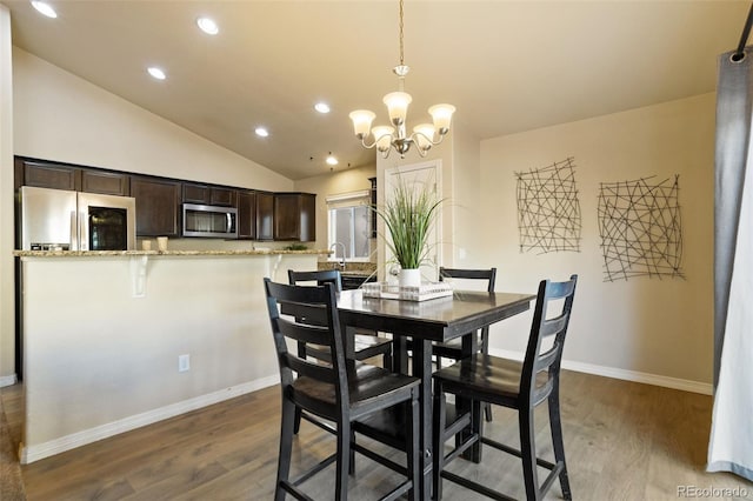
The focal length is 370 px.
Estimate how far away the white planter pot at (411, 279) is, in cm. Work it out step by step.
Edge pixels: (398, 278), (421, 278)
Real span ≈ 12.1 cm
Span in the image = 421 − 398 = 23 px
Depth = focal length × real span ÷ span in the image = 370 × 12.1 ÷ 23 = 194.7 cm
